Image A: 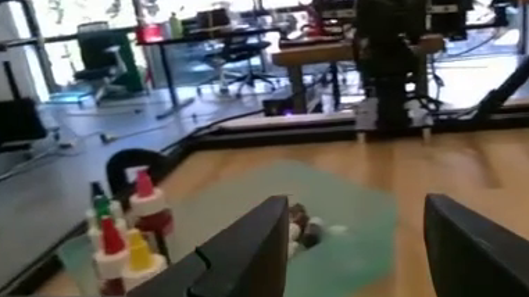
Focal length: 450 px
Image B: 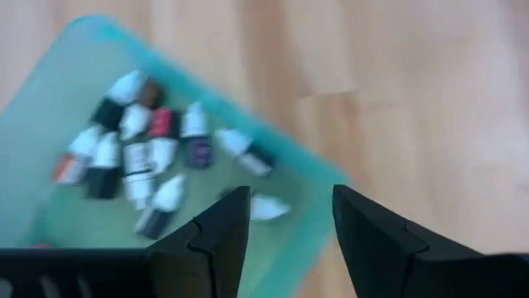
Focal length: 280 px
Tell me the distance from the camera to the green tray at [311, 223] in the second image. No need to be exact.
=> ~0.2 meters
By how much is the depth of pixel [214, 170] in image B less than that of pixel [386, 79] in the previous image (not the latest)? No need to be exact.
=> 0.5 meters
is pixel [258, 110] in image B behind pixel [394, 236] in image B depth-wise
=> yes
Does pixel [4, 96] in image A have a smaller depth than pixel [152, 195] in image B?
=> no
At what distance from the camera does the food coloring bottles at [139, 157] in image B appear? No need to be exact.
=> ~0.2 meters
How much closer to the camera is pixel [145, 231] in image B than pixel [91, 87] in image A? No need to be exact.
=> 4.8 meters
